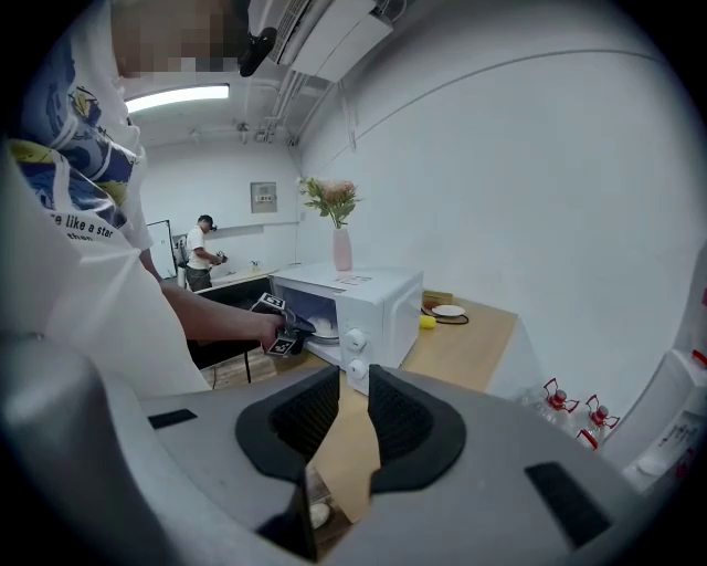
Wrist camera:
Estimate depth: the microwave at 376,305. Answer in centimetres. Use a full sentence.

The camera sees the microwave at 376,305 at a depth of 27.0 centimetres.

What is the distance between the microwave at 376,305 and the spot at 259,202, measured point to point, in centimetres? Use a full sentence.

The vector from the microwave at 376,305 to the spot at 259,202 has a length of 306.5 centimetres.

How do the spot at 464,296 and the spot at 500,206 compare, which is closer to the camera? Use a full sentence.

Of the spot at 500,206 and the spot at 464,296, the one nearer the lens is the spot at 500,206.

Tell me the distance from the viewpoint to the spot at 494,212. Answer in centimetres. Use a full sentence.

The camera sees the spot at 494,212 at a depth of 65.7 centimetres.

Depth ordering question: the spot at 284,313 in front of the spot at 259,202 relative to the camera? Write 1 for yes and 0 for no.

1

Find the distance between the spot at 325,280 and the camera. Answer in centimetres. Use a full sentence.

In camera coordinates, the spot at 325,280 has a depth of 41.1 centimetres.

